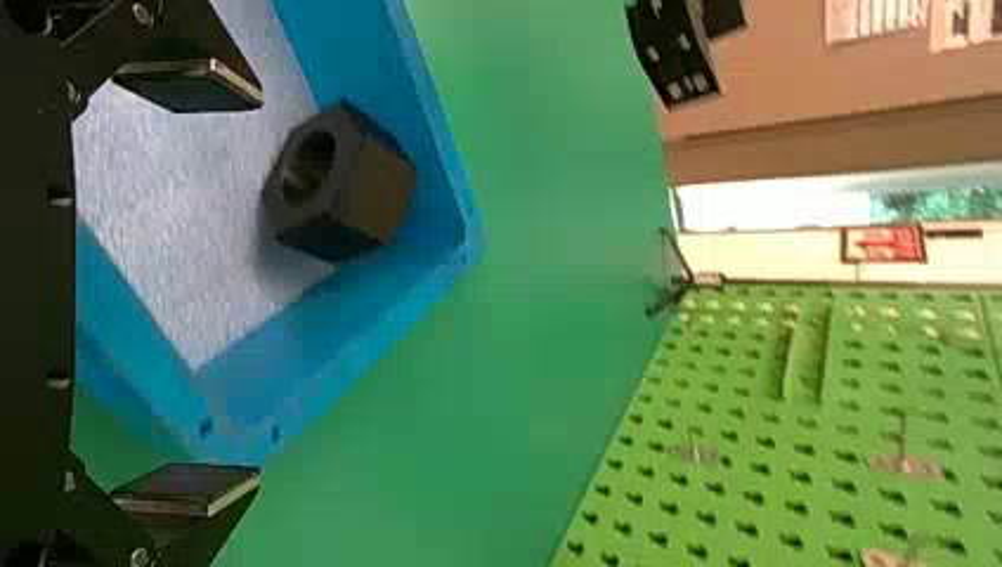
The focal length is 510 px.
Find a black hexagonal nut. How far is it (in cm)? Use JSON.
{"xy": [339, 190], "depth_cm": 29.7}
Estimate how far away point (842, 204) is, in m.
2.97
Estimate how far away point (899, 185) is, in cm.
312.9
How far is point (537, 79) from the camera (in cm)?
64.0
